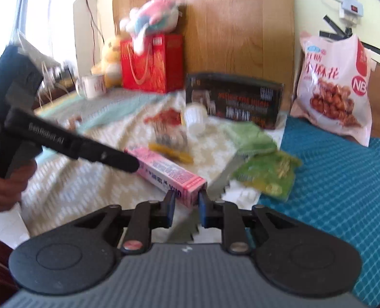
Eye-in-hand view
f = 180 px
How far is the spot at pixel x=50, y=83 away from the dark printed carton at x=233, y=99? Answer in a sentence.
I'd say 36.3 inches.

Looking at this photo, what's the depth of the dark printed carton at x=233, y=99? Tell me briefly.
13.0 inches or so.

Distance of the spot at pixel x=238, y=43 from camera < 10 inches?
No

